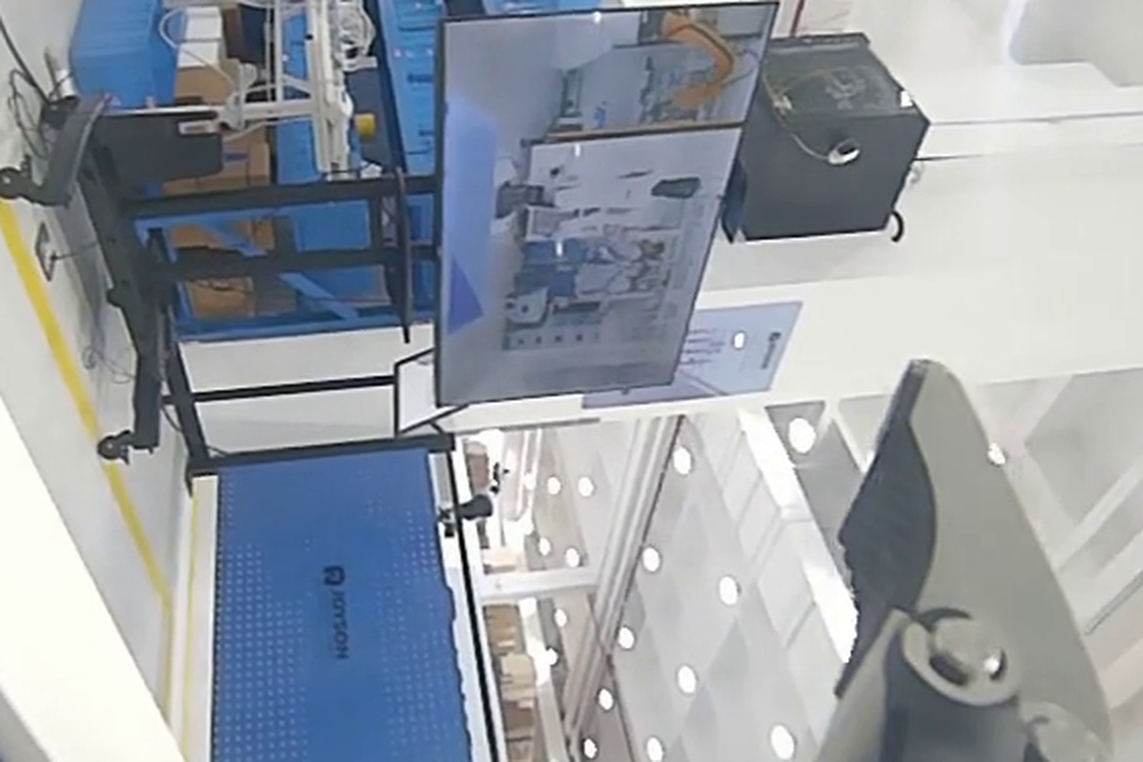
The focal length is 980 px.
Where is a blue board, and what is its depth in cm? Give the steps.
Location: (335, 614)
Edge pixels: (214, 651), (455, 619)
Apparent size = √((455 − 214)² + (651 − 619)²) = 243 px
Physical size ≈ 92.7 cm
Depth = focal length × physical size ÷ apparent size = 980 × 92.7 ÷ 243 = 373.9 cm
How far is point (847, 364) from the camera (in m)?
4.128
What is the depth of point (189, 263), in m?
3.111
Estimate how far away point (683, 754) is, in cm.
607.6
